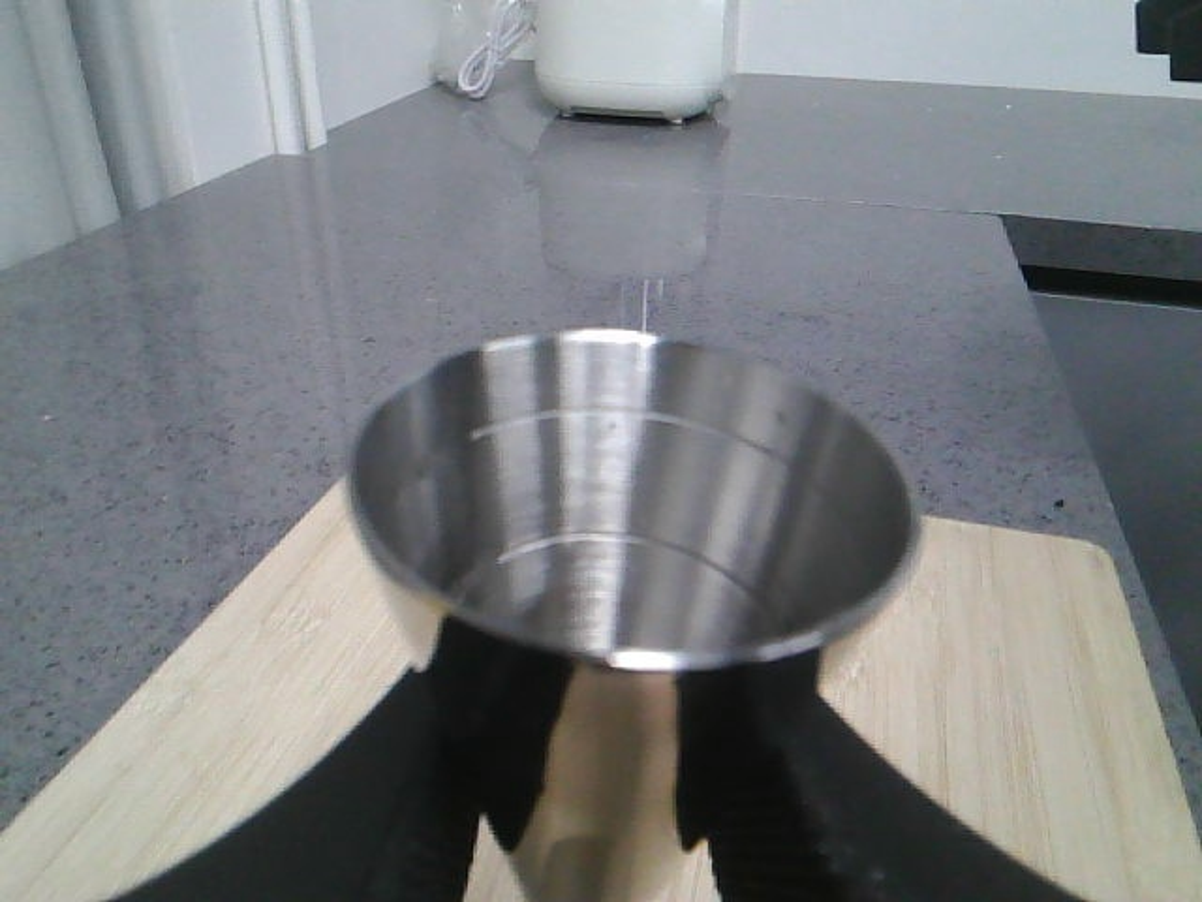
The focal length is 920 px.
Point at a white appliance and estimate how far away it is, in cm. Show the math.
Pixel: (615, 57)
Edges: (536, 61), (731, 61)
Size in the image = 731 - 536 = 195 px
True size ≈ 20.8 cm
Distance = focal length × true size / size in the image = 920 × 20.8 / 195 = 98.1 cm
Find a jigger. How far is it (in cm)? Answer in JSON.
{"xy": [624, 527], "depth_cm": 10.3}
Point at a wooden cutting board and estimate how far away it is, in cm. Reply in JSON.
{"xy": [1000, 684], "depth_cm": 26.8}
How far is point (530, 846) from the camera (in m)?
0.082
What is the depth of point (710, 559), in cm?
10.2
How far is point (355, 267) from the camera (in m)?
0.607
